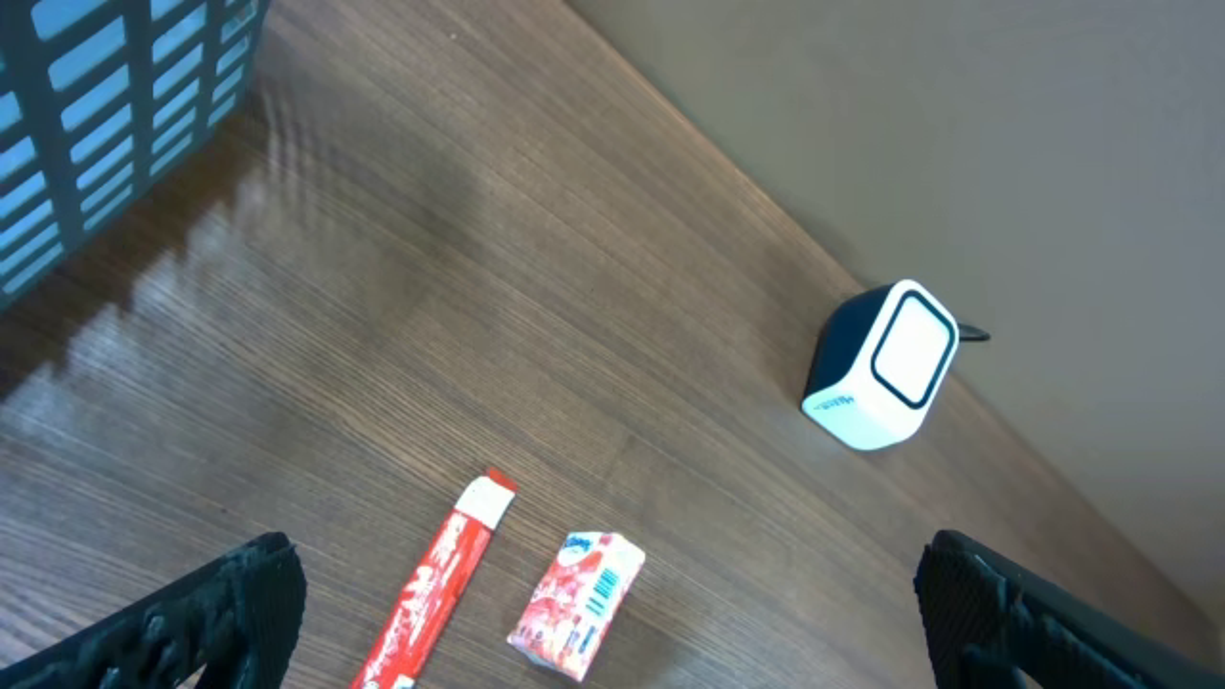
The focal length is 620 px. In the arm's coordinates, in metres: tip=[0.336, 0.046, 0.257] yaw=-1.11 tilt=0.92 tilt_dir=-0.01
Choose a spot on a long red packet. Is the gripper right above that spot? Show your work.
Long red packet: pixel (441, 577)
Where the gripper would land: (337, 557)
Error right in the picture: about 0.052 m
Error up in the picture: about -0.010 m
Picture right, in the arm's axes = (cos(yaw), sin(yaw)) = (cos(-1.11), sin(-1.11)) = (0.445, -0.896)
Picture up, in the arm's axes = (-sin(yaw), cos(yaw)) = (0.896, 0.445)
Move = error right * picture right + error up * picture up = 0.052 * (0.445, -0.896) + (-0.010) * (0.896, 0.445) = (0.014, -0.051) m
New position = tip + move = (0.336, 0.046) + (0.014, -0.051) = (0.350, -0.005) m
Distance to move = sqrt(0.014^2 + (-0.051)^2) = 0.053 m
Lined up (within 0.02 m)? 0.053 >= 0.02, so no
